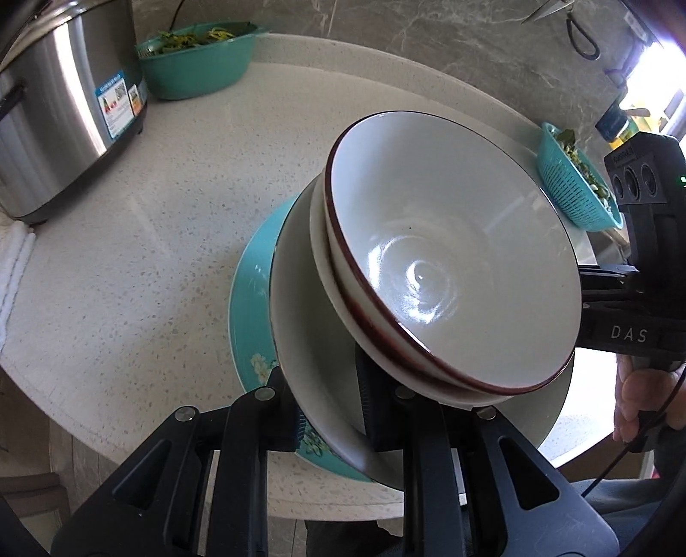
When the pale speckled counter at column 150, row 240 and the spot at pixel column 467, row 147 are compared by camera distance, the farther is the pale speckled counter at column 150, row 240.
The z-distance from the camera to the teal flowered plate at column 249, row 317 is 14.2 centimetres.
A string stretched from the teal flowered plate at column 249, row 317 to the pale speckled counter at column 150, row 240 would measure 13.8 centimetres.
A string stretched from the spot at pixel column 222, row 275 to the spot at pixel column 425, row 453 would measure 18.5 centimetres.
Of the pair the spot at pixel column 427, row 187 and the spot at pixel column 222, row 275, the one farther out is the spot at pixel column 222, row 275.
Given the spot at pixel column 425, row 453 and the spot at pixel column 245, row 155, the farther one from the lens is the spot at pixel column 245, row 155.
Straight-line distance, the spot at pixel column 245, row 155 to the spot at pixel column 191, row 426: 26.8 centimetres.
